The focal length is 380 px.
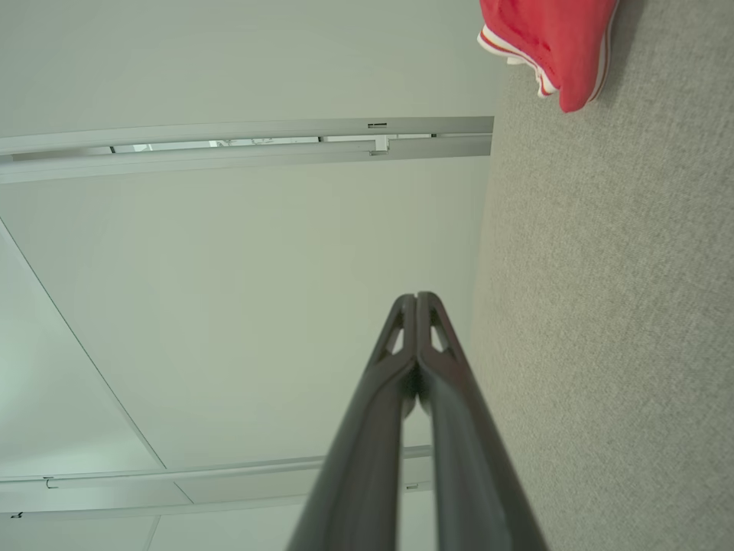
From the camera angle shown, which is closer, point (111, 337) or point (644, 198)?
point (644, 198)

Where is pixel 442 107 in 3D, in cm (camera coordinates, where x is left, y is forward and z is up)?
(-13.7, 68.2, 30.9)

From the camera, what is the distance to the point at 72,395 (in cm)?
97.3

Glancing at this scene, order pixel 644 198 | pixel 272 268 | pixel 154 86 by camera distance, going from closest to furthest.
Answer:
pixel 644 198, pixel 154 86, pixel 272 268

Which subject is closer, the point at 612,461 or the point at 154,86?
the point at 612,461

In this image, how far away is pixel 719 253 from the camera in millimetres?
135

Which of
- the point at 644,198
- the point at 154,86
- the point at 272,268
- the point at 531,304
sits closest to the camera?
the point at 644,198

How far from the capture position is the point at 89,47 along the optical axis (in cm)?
63.4

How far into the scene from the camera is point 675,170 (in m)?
0.15

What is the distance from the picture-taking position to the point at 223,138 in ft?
2.28

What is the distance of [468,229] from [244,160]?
46.1cm

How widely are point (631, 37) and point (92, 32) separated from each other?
2.543ft

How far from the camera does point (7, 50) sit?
0.63 m

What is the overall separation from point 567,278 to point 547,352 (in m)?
0.07

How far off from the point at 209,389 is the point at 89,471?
1.623 ft

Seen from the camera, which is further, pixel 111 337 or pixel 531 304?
pixel 111 337

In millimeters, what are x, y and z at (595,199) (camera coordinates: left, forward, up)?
(-138, 217, 46)

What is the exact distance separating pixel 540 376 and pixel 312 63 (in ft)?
1.96

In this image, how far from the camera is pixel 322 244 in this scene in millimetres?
802

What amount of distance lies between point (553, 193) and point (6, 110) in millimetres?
876

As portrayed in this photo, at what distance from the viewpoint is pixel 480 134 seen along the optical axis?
69.5 cm

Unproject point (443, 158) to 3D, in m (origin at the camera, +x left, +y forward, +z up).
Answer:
(-0.146, 0.712, 0.225)

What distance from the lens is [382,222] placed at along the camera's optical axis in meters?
0.78
